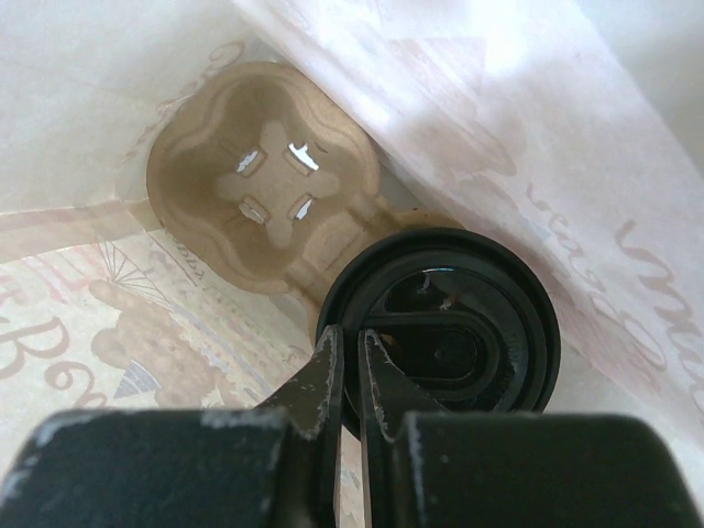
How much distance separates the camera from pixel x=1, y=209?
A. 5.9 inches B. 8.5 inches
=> A. 5.9 inches
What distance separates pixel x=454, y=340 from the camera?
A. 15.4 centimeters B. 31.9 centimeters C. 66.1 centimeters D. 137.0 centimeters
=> A. 15.4 centimeters
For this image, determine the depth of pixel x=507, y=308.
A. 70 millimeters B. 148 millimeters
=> B. 148 millimeters
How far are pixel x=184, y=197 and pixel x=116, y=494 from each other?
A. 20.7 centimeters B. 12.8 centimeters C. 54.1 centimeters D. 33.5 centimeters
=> A. 20.7 centimeters
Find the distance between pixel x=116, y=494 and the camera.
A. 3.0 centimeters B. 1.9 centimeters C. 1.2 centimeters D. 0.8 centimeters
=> A. 3.0 centimeters
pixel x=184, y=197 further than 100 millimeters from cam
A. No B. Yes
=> B. Yes
